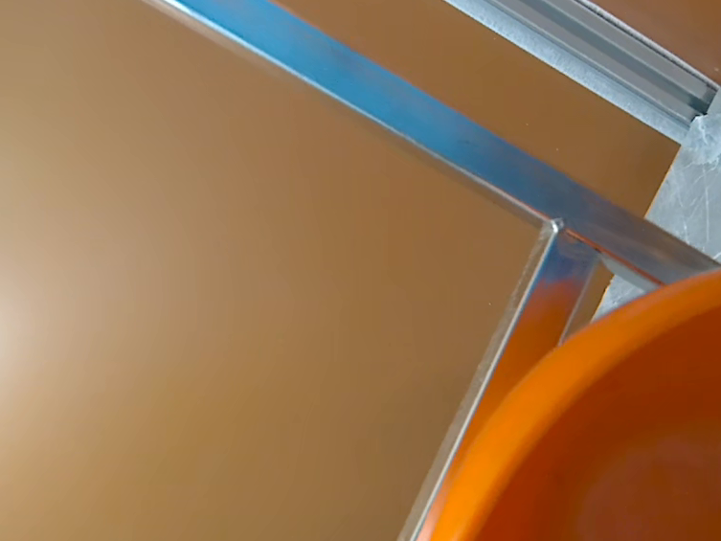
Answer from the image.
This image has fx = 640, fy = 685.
distance camera to point (x=269, y=369): 21.6 inches.
Euclidean distance point (x=269, y=369) to point (x=264, y=297): 2.2 inches.
point (x=28, y=133) z-depth: 21.0 inches.
measured depth of point (x=70, y=426): 22.0 inches.
point (x=116, y=490) camera depth: 22.2 inches.
dist point (x=28, y=133) to point (x=70, y=426): 8.8 inches.
